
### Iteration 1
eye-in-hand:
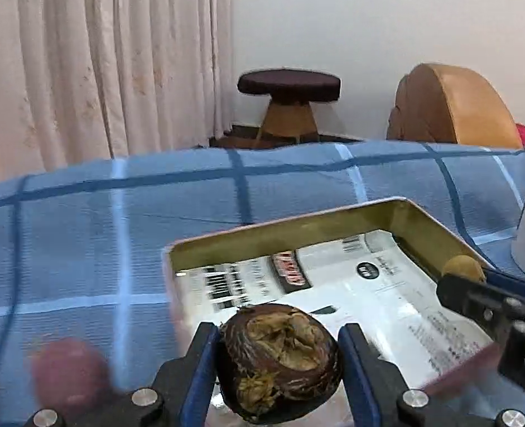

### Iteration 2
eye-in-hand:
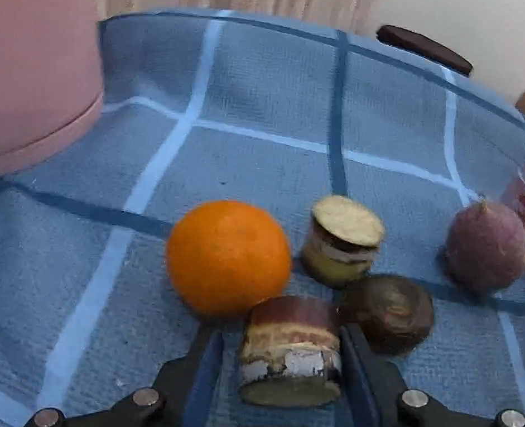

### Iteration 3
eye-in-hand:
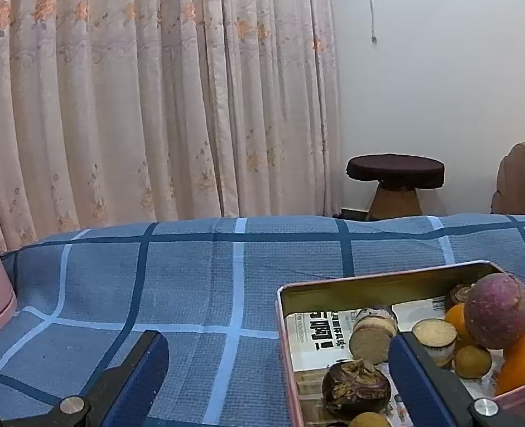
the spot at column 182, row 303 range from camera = 0.3 meters.
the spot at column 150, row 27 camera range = 1.1 meters.
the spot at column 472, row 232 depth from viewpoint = 0.3 meters.
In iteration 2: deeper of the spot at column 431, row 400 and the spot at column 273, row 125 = The spot at column 273, row 125.
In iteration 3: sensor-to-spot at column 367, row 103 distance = 2.4 meters.
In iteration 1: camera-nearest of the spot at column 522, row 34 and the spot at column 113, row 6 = The spot at column 113, row 6.
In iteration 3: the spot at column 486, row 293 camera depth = 0.2 meters.
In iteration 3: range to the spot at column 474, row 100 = 1.9 meters.
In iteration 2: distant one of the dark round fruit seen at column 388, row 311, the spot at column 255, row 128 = The spot at column 255, row 128.
